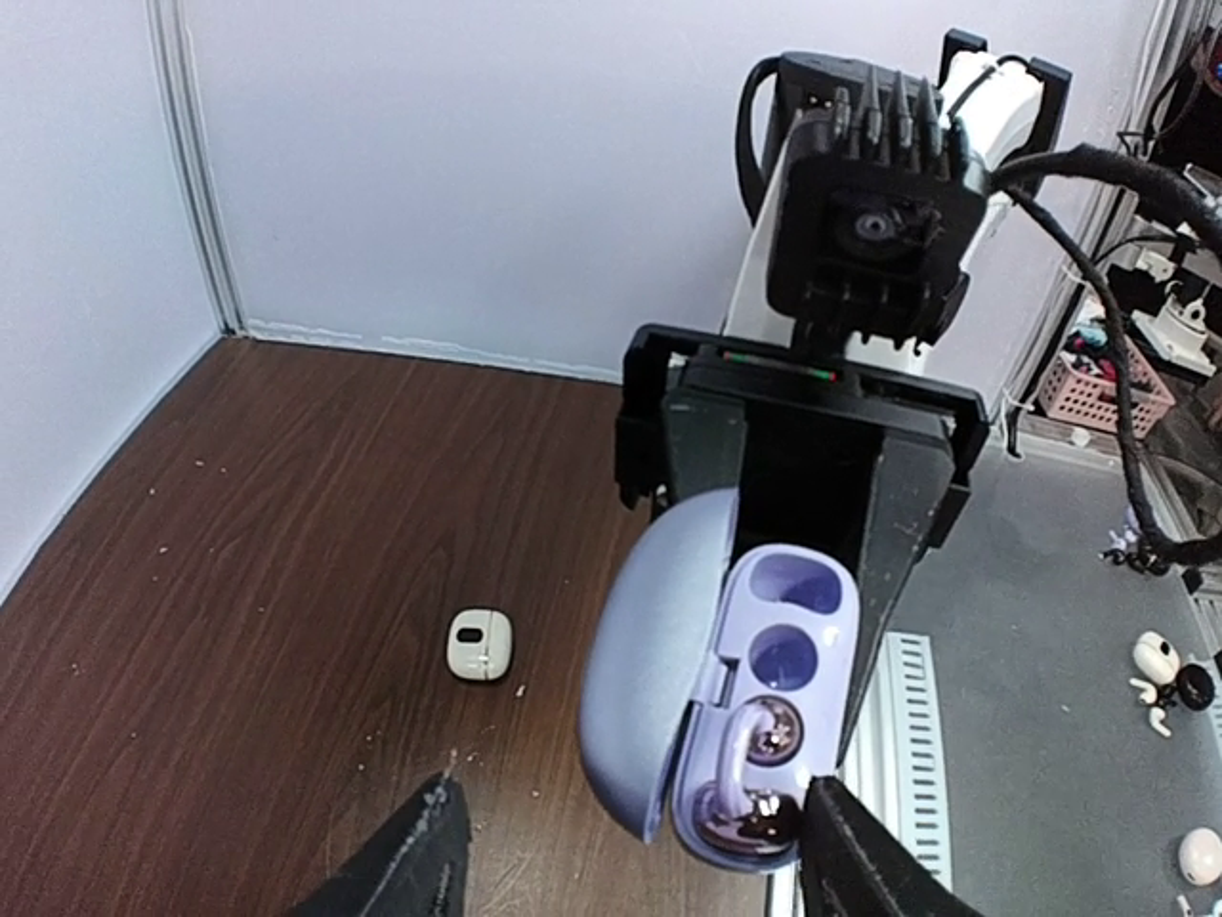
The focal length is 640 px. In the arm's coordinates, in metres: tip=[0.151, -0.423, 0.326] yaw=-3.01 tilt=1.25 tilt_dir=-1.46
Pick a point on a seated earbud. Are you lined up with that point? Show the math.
Seated earbud: pixel (758, 822)
Going straight down, the gripper lands at: (634, 811)
Offset right in the image ≈ 0.021 m
Offset up in the image ≈ -0.002 m
Image right, in the arm's axes = (cos(yaw), sin(yaw)) = (cos(-3.01), sin(-3.01)) = (-0.991, -0.131)
Image up, in the arm's axes = (-sin(yaw), cos(yaw)) = (0.131, -0.991)
Move = offset right * image right + offset up * image up = 0.021 * (-0.991, -0.131) + (-0.002) * (0.131, -0.991) = (-0.021, -0.001) m
Goal = tip + move = (0.151, -0.423) + (-0.021, -0.001) = (0.130, -0.424) m
Length of the move = sqrt((-0.021)^2 + (-0.001)^2) = 0.021 m
Lined up (within 0.02 m)? 0.021 >= 0.02, so no
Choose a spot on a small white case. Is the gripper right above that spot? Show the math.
Small white case: pixel (482, 644)
Going straight down, the gripper lands at: (634, 811)
Offset right in the image ≈ -0.089 m
Offset up in the image ≈ 0.202 m
Image right, in the arm's axes = (cos(yaw), sin(yaw)) = (cos(-3.01), sin(-3.01)) = (-0.991, -0.131)
Image up, in the arm's axes = (-sin(yaw), cos(yaw)) = (0.131, -0.991)
Move = offset right * image right + offset up * image up = -0.089 * (-0.991, -0.131) + 0.202 * (0.131, -0.991) = (0.115, -0.189) m
Goal = tip + move = (0.151, -0.423) + (0.115, -0.189) = (0.266, -0.612) m
Length of the move = sqrt(0.115^2 + (-0.189)^2) = 0.221 m
Lined up (within 0.02 m)? 0.221 >= 0.02, so no
